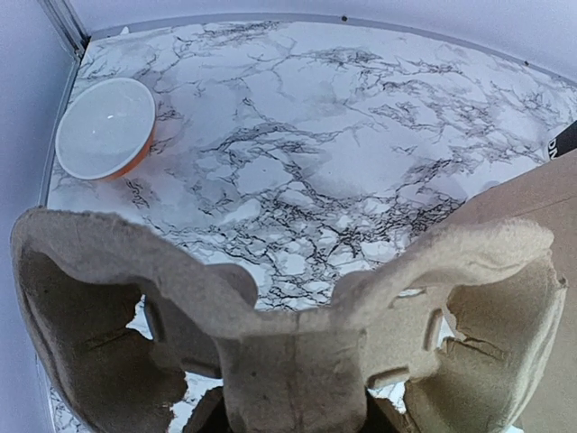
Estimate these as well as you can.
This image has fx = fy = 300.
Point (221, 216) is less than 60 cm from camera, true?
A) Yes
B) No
A
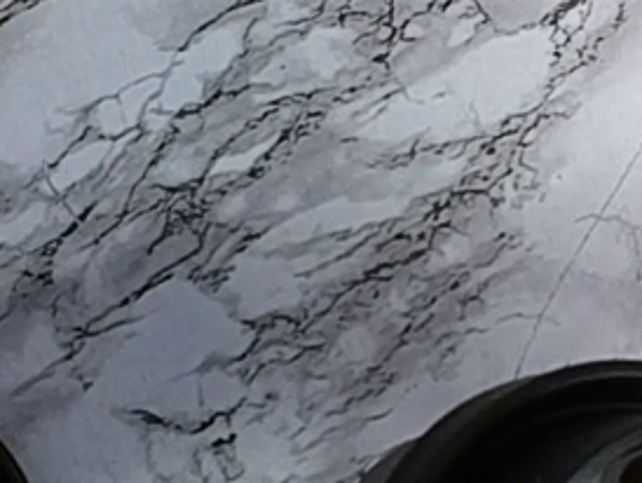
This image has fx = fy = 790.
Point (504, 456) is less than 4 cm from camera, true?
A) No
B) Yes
A
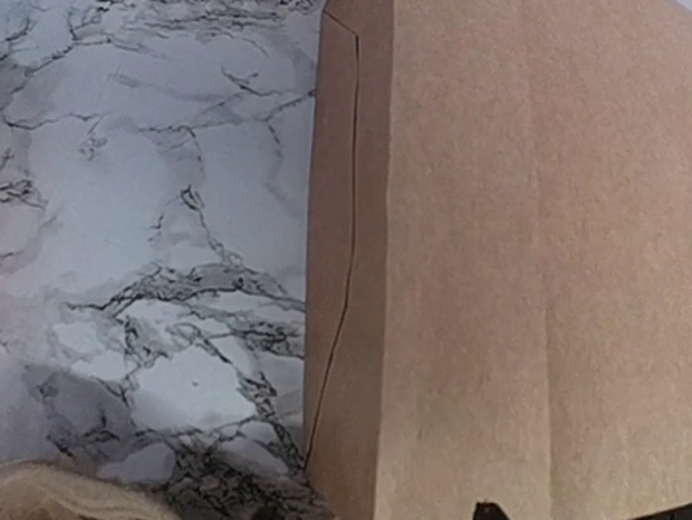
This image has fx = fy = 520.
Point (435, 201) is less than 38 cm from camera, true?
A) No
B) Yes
B
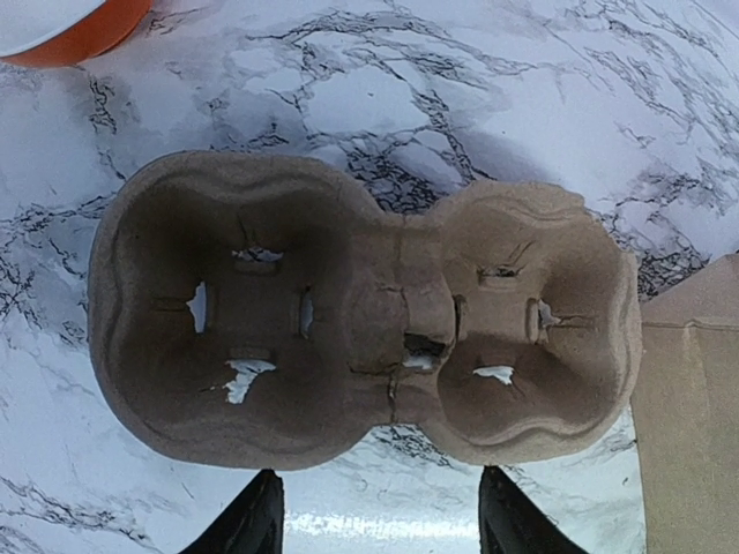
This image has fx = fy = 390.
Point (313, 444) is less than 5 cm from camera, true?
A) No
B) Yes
A
